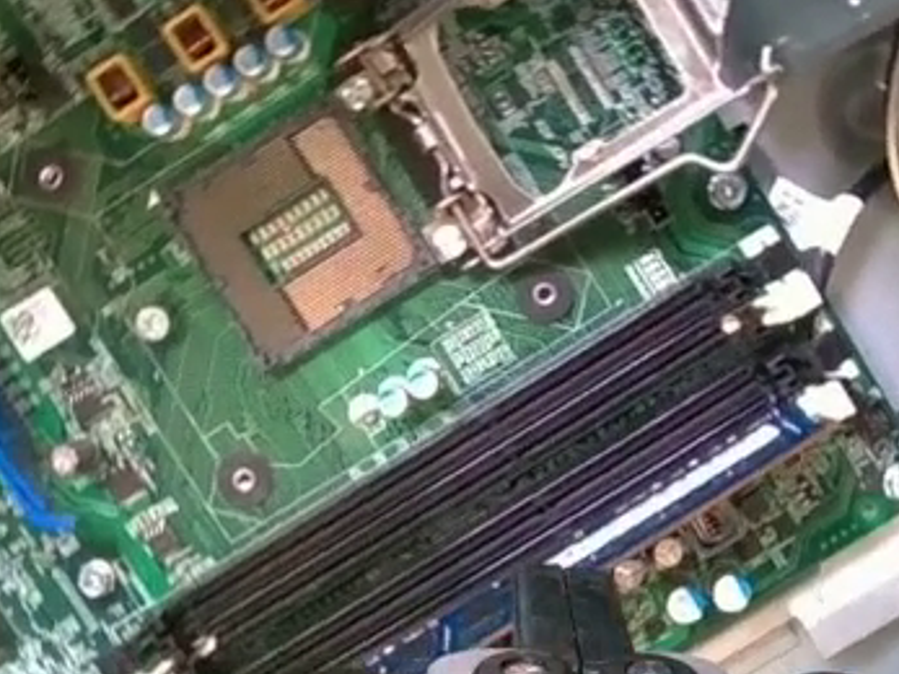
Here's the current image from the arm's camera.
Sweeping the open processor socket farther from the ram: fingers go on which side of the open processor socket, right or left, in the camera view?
right
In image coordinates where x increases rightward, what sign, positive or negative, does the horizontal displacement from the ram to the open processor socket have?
negative
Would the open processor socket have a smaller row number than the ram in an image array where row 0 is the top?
yes
